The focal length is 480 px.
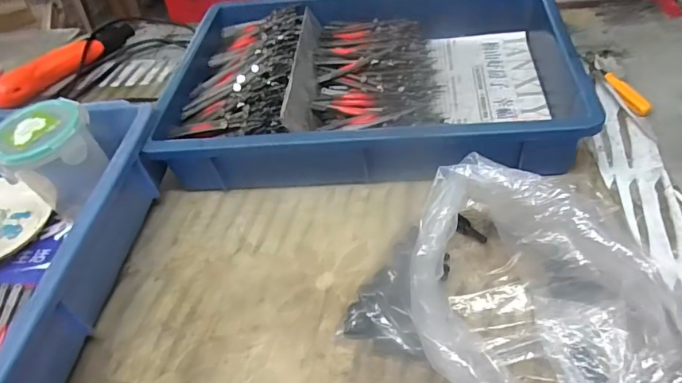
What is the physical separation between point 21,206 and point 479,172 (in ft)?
1.523

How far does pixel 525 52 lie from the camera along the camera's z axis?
0.604m

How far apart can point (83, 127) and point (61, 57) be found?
0.325 meters

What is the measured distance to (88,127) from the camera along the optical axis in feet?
1.558

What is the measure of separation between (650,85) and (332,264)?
428 millimetres

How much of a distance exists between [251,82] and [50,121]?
0.179 metres

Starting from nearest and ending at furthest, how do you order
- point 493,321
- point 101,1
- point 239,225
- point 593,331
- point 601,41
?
point 593,331, point 493,321, point 239,225, point 601,41, point 101,1

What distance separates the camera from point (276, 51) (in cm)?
55.6

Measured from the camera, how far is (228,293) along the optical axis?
0.430 metres

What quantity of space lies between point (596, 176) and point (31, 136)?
516mm

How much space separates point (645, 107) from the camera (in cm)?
49.4

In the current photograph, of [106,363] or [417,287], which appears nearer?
[417,287]

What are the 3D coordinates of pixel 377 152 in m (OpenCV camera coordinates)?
(0.036, -0.038, 0.462)

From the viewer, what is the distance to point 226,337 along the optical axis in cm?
40.0

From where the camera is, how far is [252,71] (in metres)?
0.516

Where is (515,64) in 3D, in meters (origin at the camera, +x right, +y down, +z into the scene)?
(0.221, -0.161, 0.593)

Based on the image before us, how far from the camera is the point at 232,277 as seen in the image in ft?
1.449

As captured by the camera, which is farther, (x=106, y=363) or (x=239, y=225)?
(x=239, y=225)

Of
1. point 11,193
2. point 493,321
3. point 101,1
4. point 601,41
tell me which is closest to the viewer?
point 493,321

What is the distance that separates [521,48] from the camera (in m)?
0.611

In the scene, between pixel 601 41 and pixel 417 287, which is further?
pixel 601 41

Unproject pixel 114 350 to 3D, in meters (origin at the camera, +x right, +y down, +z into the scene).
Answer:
(-0.180, 0.127, 0.405)

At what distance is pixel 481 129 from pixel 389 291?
0.192 m
